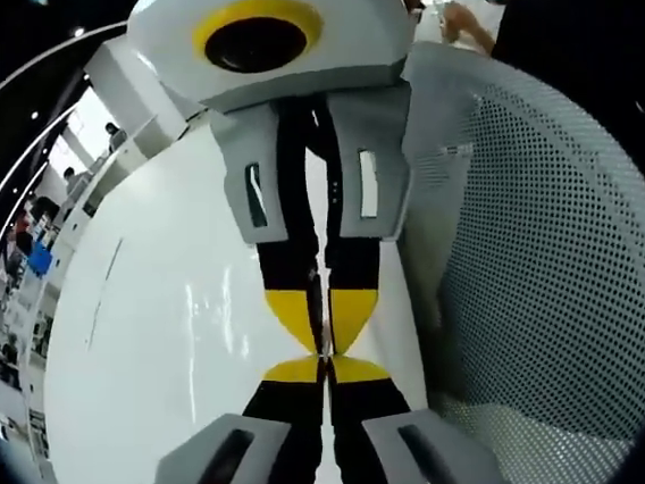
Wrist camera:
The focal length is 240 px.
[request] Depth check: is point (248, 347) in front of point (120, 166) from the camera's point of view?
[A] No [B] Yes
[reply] [B] Yes
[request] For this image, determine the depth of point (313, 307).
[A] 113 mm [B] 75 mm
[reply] [A] 113 mm
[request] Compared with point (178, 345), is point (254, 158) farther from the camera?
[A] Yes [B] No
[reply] [B] No
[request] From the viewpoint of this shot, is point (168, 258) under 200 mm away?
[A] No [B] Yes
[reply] [A] No
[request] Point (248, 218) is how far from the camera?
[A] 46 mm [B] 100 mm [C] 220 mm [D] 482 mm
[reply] [B] 100 mm
